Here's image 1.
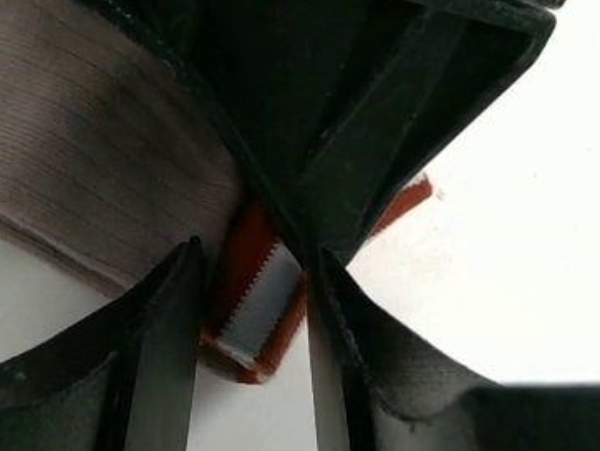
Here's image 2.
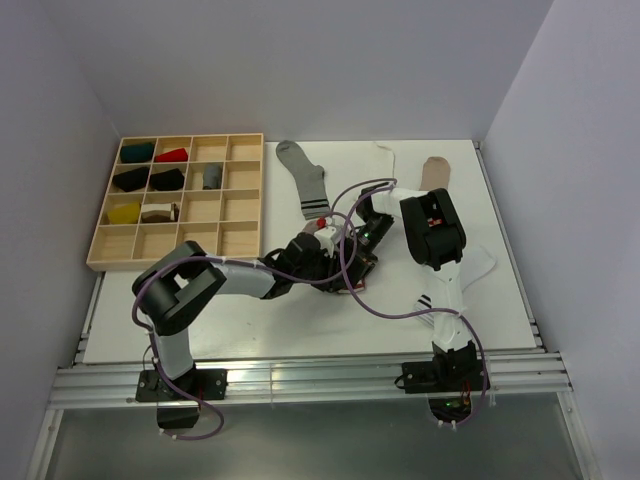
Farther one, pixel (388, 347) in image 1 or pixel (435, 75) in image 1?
pixel (435, 75) in image 1
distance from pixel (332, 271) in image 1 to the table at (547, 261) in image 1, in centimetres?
about 13.5 cm
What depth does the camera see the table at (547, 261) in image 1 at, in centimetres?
about 23.3 cm
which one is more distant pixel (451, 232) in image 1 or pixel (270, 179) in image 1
pixel (451, 232) in image 1
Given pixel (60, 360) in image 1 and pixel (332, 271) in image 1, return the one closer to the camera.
pixel (60, 360) in image 1
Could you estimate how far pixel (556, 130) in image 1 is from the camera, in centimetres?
about 23.1 cm
